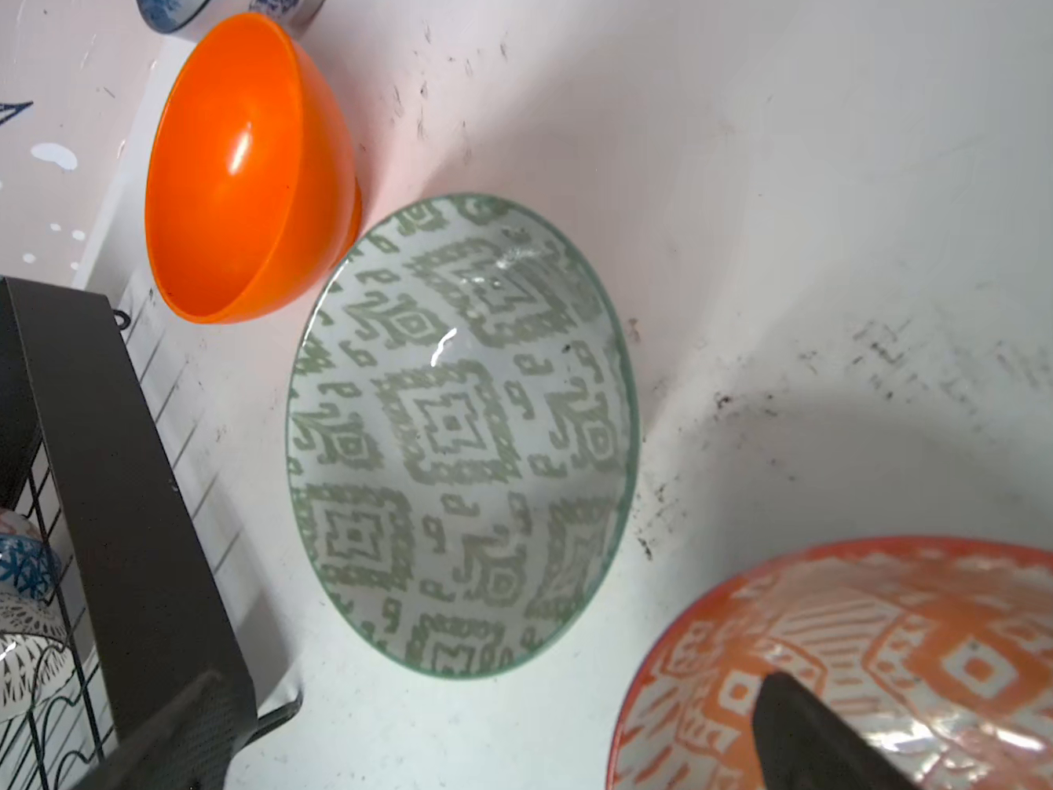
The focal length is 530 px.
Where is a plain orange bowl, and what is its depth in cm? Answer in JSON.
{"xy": [254, 196], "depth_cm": 24.5}
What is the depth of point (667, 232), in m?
0.163
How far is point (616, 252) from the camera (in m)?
0.172
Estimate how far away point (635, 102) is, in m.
0.171
